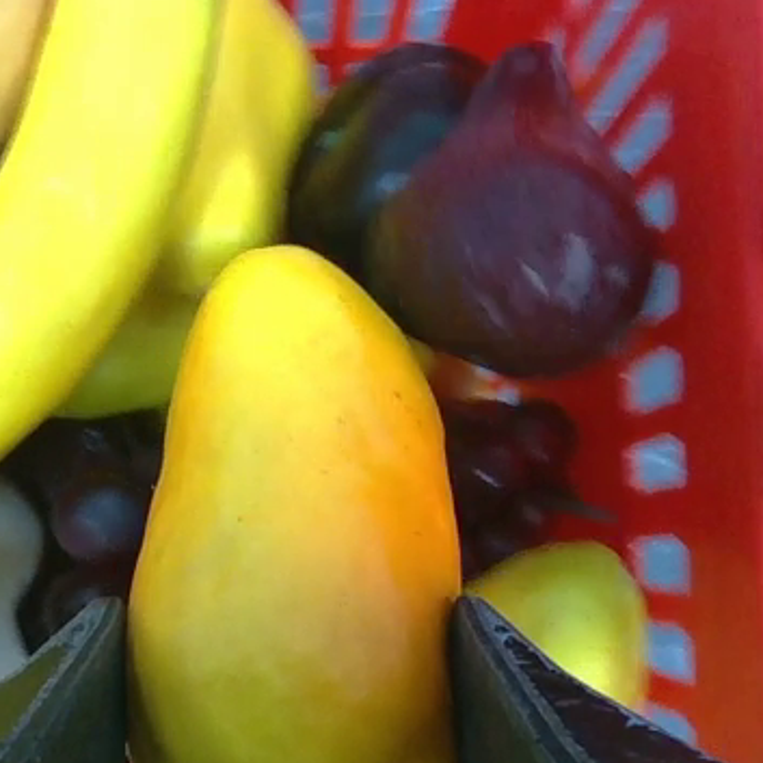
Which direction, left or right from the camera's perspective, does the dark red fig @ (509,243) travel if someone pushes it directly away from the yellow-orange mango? right
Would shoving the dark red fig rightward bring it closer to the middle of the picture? no
